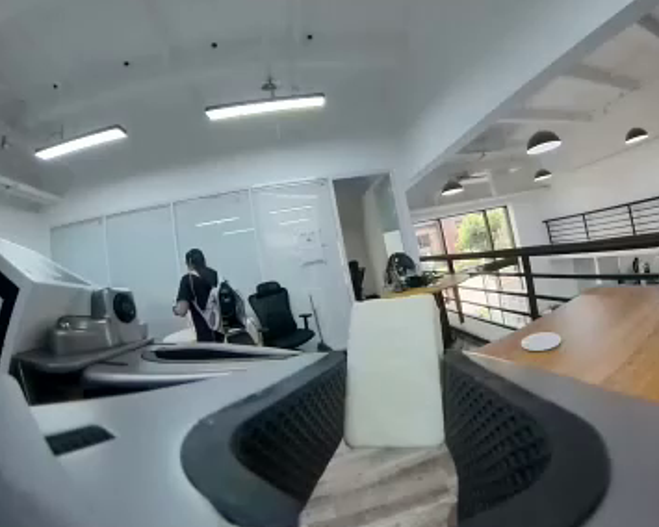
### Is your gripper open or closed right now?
Partly open, around something

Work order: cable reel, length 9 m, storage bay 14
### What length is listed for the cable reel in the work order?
9 m

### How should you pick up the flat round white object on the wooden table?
Grip it gently by opposite edges and keep it level as you lift.

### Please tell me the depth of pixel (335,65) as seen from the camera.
I'd estimate 2.66 meters.

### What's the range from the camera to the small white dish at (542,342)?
Close to 0.76 meters.

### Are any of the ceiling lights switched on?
Yes, they are.

